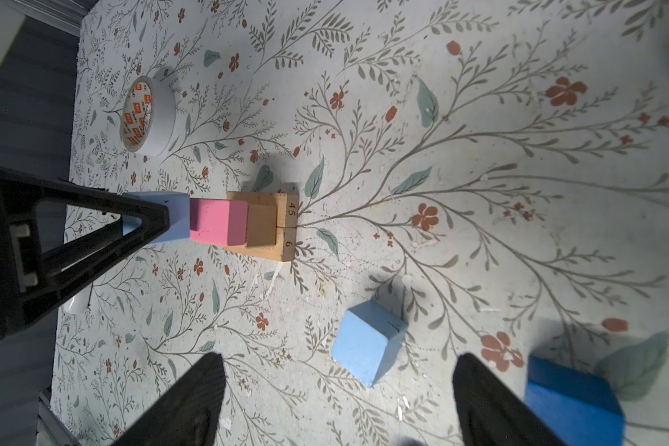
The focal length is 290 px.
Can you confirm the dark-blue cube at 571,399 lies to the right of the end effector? Yes.
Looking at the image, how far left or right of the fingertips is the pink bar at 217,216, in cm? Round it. 8 cm left.
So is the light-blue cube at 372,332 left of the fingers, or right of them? Right.
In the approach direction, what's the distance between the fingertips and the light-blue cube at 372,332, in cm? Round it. 5 cm.
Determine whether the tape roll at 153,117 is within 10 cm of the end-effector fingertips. No.
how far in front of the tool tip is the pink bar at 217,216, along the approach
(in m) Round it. 0.11 m.
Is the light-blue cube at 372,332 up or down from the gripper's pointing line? Down.
